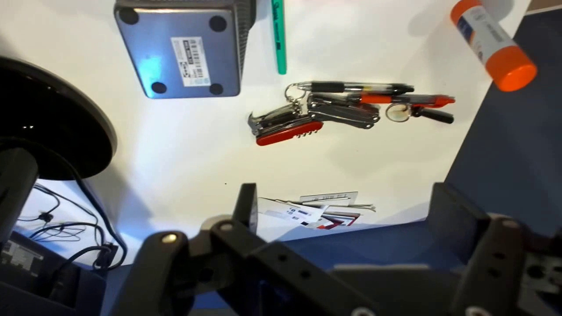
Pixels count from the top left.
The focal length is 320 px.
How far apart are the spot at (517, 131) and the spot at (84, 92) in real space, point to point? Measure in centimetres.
91.3 cm.
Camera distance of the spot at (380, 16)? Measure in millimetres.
310 mm.
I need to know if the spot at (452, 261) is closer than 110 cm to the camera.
Yes.
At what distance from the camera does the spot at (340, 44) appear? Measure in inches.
13.1 in.
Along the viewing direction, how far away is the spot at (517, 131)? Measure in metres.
0.797 m.
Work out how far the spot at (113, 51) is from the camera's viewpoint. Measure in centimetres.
31.8 cm.
